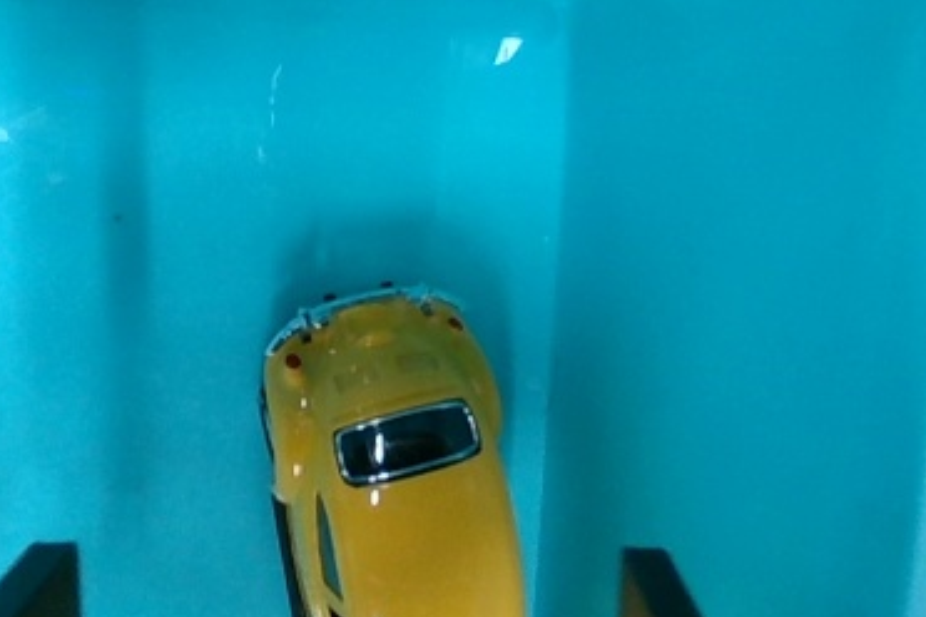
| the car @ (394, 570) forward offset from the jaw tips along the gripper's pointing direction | 1.0 centimetres. |
